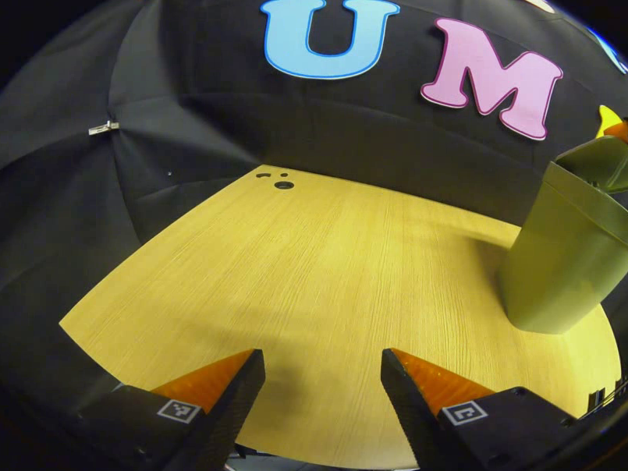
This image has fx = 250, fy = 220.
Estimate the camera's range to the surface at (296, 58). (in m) Around 0.460 m
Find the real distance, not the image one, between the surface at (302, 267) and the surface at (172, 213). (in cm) Around 54.9 cm
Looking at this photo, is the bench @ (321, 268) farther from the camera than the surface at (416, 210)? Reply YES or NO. NO
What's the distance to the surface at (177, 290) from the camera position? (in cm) Around 32.8 cm
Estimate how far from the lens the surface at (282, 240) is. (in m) Around 0.458 m
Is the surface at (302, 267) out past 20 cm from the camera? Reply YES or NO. YES
